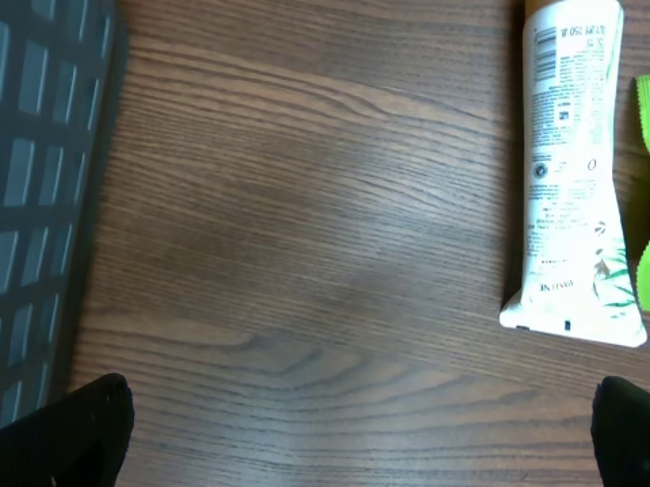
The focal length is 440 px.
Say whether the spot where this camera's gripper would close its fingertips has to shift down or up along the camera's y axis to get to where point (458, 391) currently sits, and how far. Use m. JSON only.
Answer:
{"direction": "down", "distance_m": 0.061}

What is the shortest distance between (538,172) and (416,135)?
0.244 feet

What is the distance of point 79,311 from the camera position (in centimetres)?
28.5

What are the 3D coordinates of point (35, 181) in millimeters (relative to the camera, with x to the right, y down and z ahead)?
(-123, -26, 197)

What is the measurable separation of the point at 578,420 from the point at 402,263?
0.513 feet

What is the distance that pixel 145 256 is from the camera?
0.28 meters

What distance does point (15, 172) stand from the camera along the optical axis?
180 mm

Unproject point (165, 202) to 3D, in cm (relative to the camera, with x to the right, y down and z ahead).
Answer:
(-9.7, -2.5, 27.6)

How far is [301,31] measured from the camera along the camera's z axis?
0.26 m

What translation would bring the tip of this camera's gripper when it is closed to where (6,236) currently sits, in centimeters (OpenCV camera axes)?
(-13.2, -3.7, 8.8)

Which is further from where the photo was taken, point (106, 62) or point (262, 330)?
point (262, 330)

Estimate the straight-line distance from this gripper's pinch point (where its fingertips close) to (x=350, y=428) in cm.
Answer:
20.6

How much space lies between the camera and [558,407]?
27.4 centimetres

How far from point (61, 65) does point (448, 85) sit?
200 millimetres

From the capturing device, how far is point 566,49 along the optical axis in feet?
0.70

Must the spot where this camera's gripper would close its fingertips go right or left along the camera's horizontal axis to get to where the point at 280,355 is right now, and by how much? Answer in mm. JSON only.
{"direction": "left", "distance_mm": 34}

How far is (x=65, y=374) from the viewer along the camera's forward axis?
0.28 metres

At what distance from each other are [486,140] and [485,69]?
0.04m

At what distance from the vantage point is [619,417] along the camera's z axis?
76mm

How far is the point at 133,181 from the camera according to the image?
10.88 inches

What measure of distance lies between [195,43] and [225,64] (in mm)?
21

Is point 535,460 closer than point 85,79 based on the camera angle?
No

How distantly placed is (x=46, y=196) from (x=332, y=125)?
0.15 m

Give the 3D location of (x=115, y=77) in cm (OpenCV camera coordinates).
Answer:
(-11.9, -9.5, 26.0)

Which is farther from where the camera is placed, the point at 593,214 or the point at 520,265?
the point at 520,265
